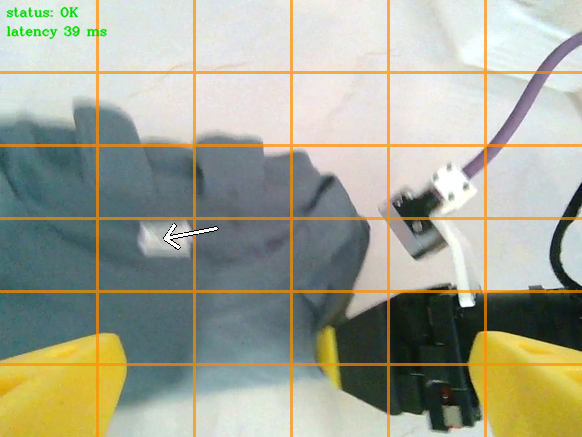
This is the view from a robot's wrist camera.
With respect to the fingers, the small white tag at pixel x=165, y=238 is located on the left.
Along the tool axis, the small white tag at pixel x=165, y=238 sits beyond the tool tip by 14.3 centimetres.
